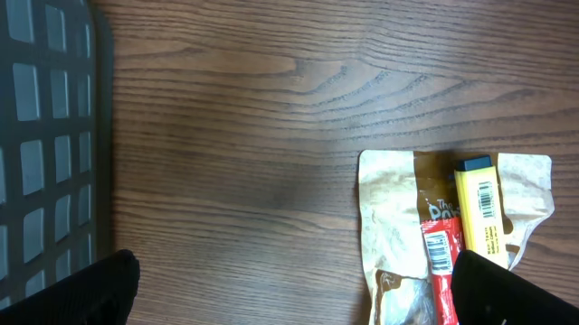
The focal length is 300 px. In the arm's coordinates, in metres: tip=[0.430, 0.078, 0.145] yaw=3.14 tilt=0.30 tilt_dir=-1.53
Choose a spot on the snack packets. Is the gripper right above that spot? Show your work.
Snack packets: pixel (389, 217)
Spot straight below the gripper: (290, 174)
Error right in the picture ≈ 0.078 m
Error up in the picture ≈ -0.031 m
Picture right, in the arm's axes = (cos(yaw), sin(yaw)) = (cos(3.14), sin(3.14)) = (-1.000, 0.002)
Picture up, in the arm's axes = (-sin(yaw), cos(yaw)) = (-0.002, -1.000)
Move = error right × picture right + error up × picture up = 0.078 × (-1.000, 0.002) + (-0.031) × (-0.002, -1.000) = (-0.078, 0.031) m
New position = tip + move = (0.430, 0.078) + (-0.078, 0.031) = (0.352, 0.109) m
Distance to move = √((-0.078)² + 0.031²) = 0.084 m
Lined up (within 0.02 m)? 0.084 ≥ 0.02, so no
